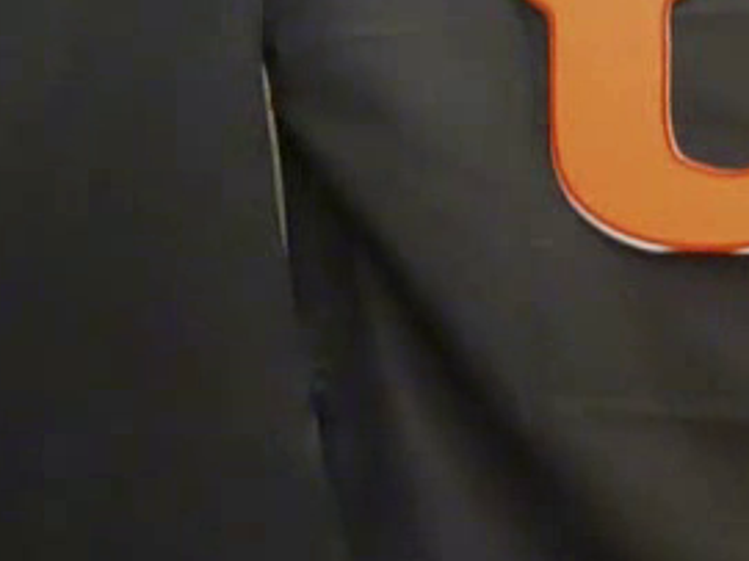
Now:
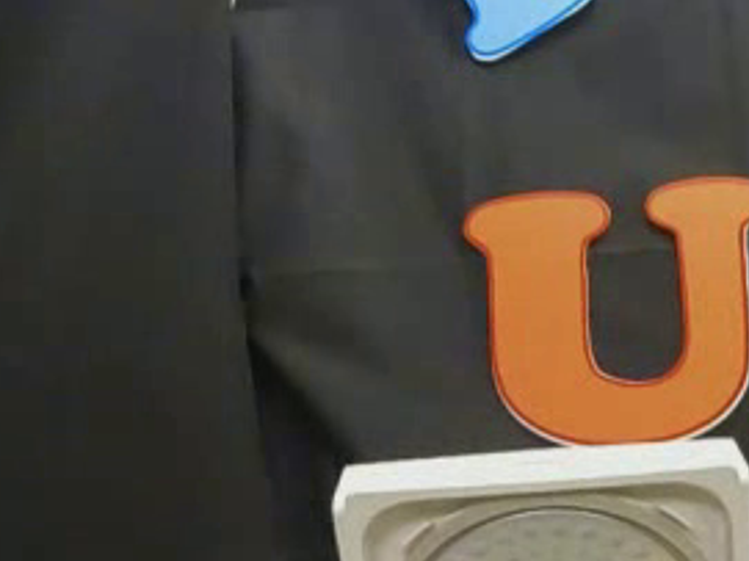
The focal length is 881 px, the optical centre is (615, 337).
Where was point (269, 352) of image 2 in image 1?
[296, 133]
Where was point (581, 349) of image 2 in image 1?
[661, 128]
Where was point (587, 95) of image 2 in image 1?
out of view
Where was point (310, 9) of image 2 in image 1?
out of view
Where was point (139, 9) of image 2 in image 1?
out of view
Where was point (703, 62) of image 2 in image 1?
out of view
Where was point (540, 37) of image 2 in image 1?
out of view
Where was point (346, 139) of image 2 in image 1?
out of view
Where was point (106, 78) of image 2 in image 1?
out of view
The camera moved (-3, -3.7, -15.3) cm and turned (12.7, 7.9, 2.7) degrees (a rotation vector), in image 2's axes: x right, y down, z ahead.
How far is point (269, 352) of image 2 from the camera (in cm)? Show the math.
In image 1: (296, 133)
Lens distortion: too large to triangulate
Estimated depth ≈ 92.2 cm
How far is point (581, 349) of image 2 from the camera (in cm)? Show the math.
In image 1: (661, 128)
Lens distortion: too large to triangulate
Estimated depth ≈ 86.4 cm
